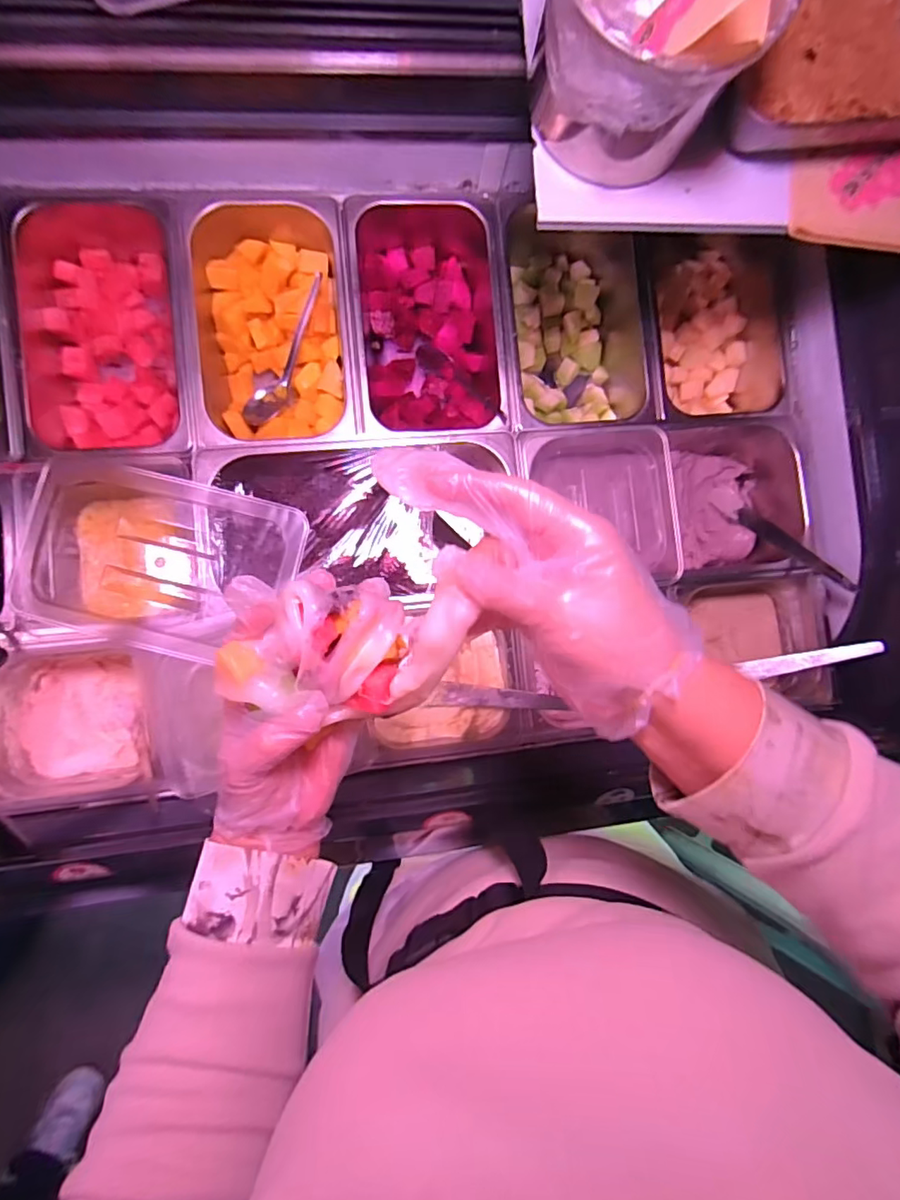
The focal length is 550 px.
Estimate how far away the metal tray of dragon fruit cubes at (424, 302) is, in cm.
63.1
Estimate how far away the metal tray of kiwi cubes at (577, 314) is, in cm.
66.1
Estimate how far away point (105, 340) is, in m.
0.546
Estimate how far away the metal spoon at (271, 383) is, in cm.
61.0
